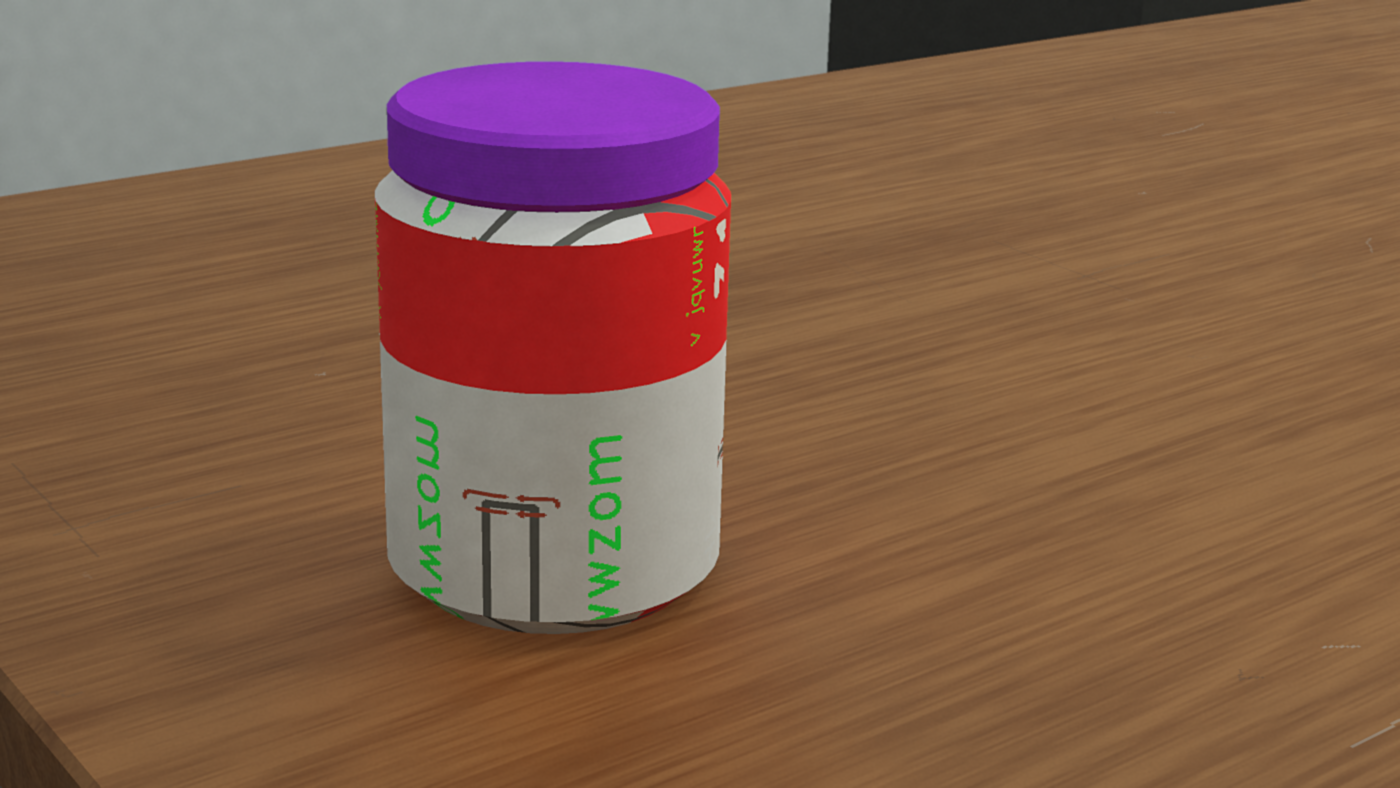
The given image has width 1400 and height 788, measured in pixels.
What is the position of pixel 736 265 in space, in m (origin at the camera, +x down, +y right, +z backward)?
(-0.041, 0.012, -0.644)

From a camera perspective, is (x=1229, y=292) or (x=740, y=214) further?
(x=740, y=214)

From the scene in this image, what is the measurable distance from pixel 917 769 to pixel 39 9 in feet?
10.61

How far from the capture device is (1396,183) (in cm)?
75.7

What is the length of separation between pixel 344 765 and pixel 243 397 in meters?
0.18

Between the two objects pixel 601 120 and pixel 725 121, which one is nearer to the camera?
pixel 601 120

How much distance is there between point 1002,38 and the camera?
2148 mm

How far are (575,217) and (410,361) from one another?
0.155 feet

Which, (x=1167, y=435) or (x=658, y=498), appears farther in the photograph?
(x=1167, y=435)

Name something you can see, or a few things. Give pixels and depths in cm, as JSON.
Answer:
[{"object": "jar", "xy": [552, 341], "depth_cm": 38.3}]

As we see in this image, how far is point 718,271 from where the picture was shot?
15.87 inches

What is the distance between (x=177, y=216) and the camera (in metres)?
0.68

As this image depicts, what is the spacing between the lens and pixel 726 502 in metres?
0.48

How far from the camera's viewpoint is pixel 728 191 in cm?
41.2

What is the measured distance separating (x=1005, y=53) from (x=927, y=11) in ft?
4.29

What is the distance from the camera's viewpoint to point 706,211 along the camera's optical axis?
1.296ft

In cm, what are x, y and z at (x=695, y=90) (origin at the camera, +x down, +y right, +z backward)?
(-6.2, -0.1, -41.0)

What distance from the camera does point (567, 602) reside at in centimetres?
40.5
